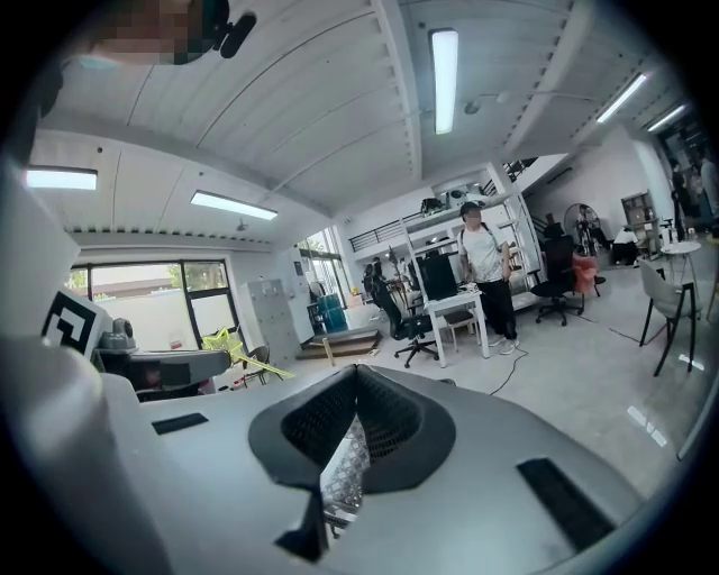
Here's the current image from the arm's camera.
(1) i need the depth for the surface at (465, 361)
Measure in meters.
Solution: ~1.64 m
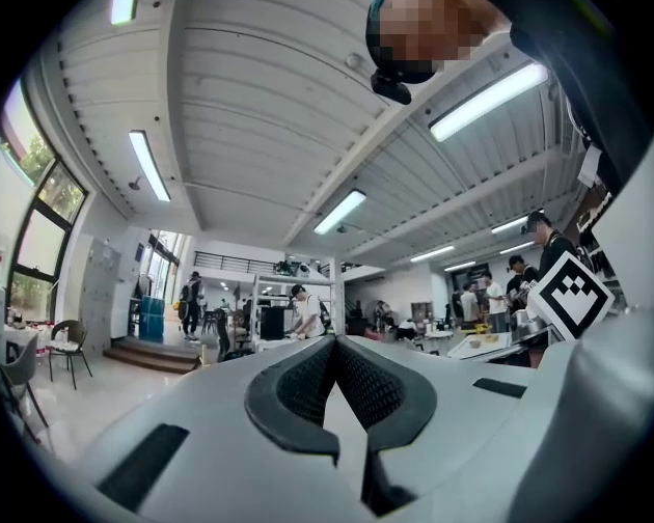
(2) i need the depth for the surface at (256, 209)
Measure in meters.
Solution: ~2.53 m
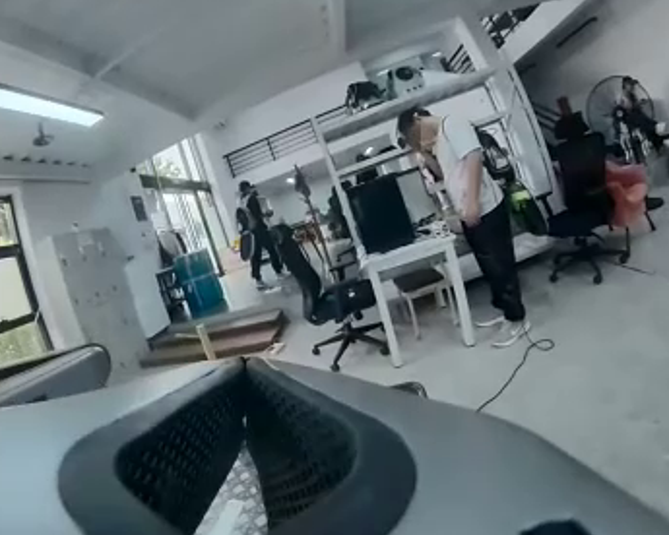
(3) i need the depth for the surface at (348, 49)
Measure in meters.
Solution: ~2.68 m
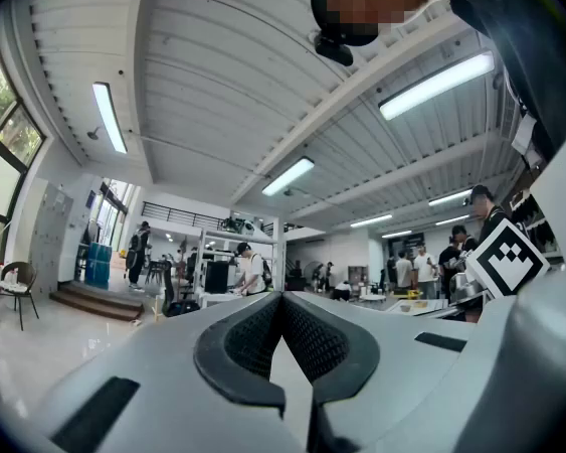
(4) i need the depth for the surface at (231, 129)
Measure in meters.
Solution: ~1.68 m
